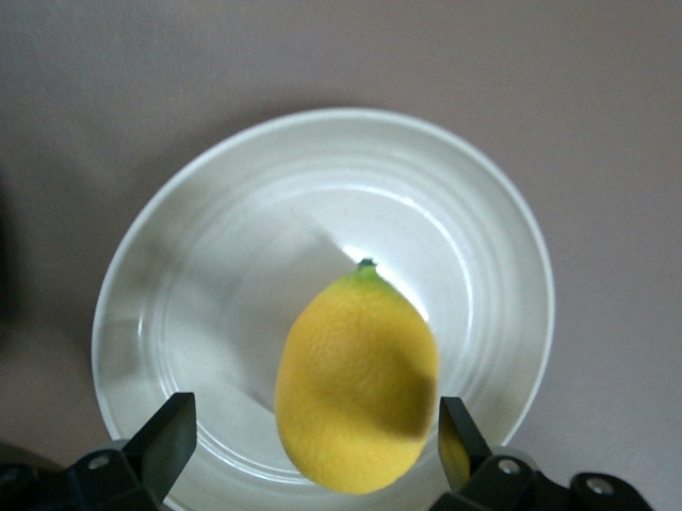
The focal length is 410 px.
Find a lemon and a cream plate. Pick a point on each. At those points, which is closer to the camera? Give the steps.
Lemon: pixel (358, 366), depth ≈ 13.3 cm
Cream plate: pixel (306, 194), depth ≈ 17.3 cm
Depths: 13.3 < 17.3
Closer: lemon
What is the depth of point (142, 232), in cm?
14.4
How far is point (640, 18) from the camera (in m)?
0.199
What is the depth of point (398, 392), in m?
0.135
